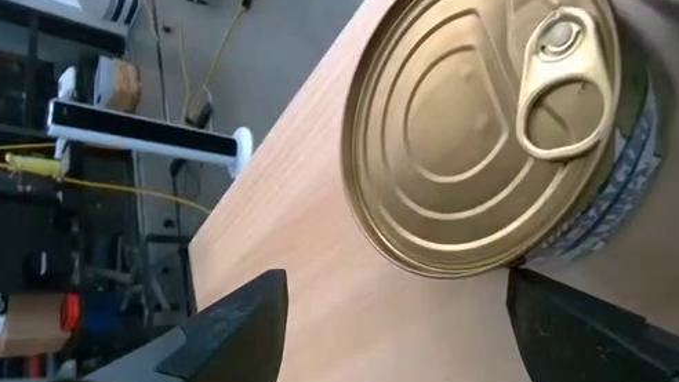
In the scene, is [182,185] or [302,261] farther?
[182,185]

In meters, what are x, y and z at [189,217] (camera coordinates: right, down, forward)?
(-1.010, 0.180, 3.067)

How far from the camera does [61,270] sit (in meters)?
1.846

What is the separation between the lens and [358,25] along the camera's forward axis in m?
0.205

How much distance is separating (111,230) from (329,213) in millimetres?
3147

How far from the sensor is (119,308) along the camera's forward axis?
2.736 m

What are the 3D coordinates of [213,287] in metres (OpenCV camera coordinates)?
(-0.084, 0.065, 0.300)

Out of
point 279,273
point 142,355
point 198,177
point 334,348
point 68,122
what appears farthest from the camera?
point 198,177

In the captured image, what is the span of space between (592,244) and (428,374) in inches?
2.84

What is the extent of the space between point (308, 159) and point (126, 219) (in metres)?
3.248

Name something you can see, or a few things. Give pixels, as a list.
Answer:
- gold-lid tin (491, 113)

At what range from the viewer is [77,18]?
13.071 ft

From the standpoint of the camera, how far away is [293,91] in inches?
87.12

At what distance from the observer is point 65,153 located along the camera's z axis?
2195 millimetres

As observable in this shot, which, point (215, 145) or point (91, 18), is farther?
point (91, 18)

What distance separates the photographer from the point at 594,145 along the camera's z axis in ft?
0.287

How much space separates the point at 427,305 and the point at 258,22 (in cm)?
268.1

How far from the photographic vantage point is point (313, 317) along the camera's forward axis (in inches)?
8.12
